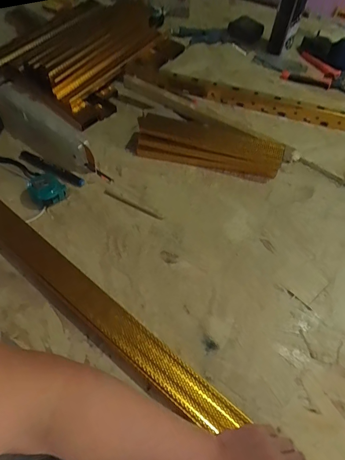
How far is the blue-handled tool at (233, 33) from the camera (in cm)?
95.4
